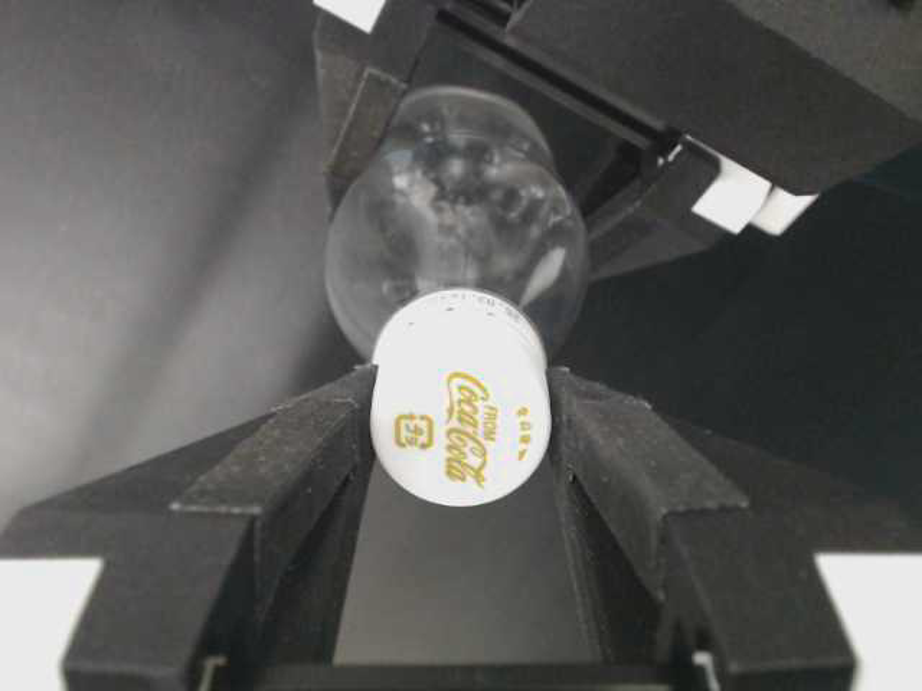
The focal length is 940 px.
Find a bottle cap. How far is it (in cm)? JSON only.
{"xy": [458, 402], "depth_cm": 14.8}
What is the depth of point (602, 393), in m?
0.135
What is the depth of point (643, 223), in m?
0.251
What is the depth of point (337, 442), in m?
0.123
